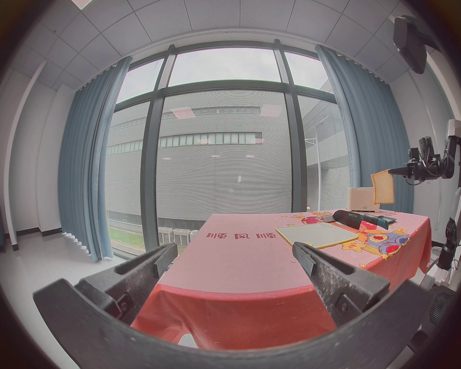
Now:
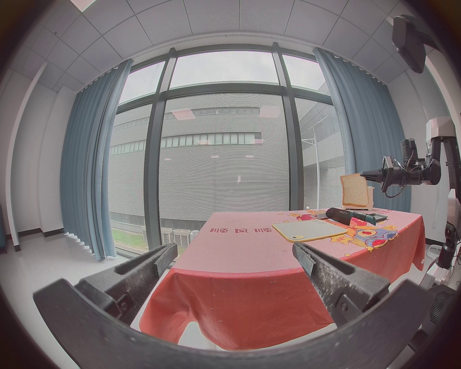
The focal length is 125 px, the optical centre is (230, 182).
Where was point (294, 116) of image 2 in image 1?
[297, 114]
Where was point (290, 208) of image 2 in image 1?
[293, 210]
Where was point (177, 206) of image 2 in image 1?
[175, 207]
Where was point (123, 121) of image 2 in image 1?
[121, 121]
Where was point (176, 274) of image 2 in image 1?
[163, 292]
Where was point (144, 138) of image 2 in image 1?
[141, 137]
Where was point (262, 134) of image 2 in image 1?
[262, 134]
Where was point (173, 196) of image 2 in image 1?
[172, 197]
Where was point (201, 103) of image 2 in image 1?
[201, 102]
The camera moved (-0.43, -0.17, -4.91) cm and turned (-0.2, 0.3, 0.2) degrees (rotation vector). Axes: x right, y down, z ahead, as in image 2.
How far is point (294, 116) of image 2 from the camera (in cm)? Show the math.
In image 1: (297, 114)
Lens distortion: too large to triangulate
Estimated depth ~ 106.3 cm
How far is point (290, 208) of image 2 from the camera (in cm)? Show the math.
In image 1: (293, 210)
Lens distortion: too large to triangulate
Estimated depth ~ 115.0 cm
